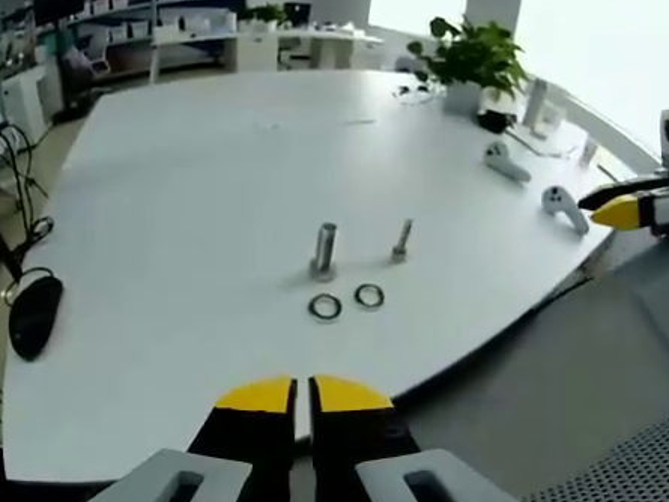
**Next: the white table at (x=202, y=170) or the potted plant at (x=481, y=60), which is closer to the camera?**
the white table

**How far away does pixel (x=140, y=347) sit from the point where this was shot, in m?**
0.265 m

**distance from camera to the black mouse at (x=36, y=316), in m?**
0.231 m

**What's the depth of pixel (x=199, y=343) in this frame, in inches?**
11.1 in

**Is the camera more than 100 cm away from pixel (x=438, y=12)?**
yes

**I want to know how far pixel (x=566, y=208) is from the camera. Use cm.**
52.6 cm

